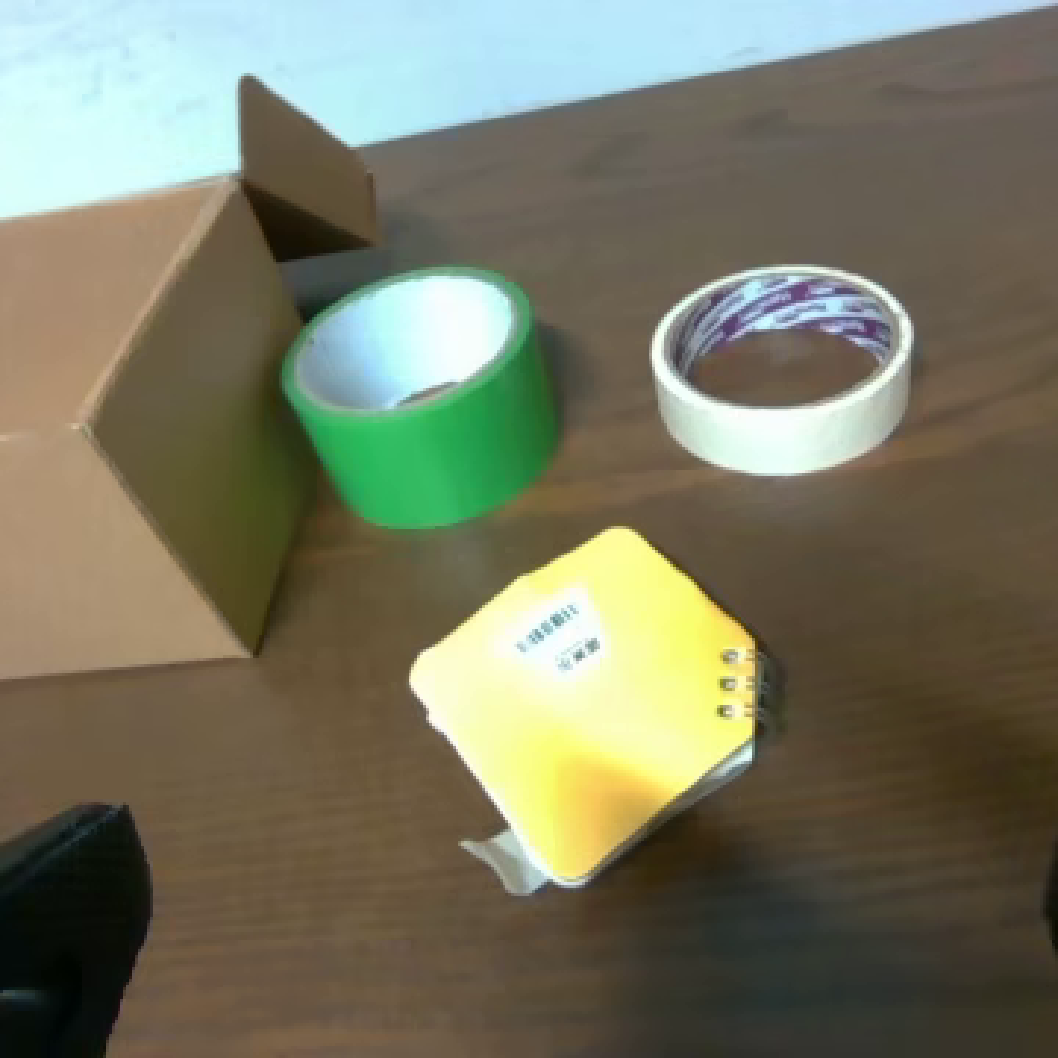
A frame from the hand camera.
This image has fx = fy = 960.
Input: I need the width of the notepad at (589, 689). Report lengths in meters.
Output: Around 0.080 meters
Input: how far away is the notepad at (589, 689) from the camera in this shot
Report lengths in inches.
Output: Around 9.9 inches
